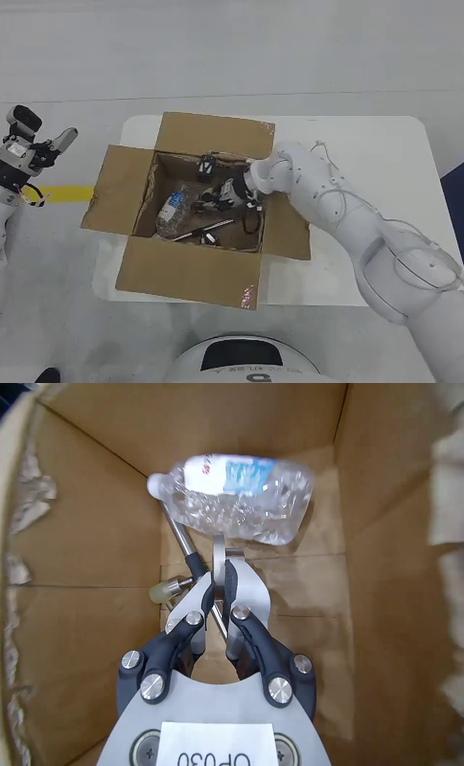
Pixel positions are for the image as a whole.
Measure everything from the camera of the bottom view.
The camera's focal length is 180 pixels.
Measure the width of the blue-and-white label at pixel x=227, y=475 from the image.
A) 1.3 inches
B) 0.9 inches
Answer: A) 1.3 inches
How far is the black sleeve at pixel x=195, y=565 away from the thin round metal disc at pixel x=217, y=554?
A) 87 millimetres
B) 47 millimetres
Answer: A) 87 millimetres
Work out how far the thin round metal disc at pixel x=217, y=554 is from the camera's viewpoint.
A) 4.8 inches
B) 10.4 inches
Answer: A) 4.8 inches
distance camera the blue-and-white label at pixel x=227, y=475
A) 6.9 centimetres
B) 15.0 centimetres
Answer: B) 15.0 centimetres
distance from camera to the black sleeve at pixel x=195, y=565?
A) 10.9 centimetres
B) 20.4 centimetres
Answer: B) 20.4 centimetres
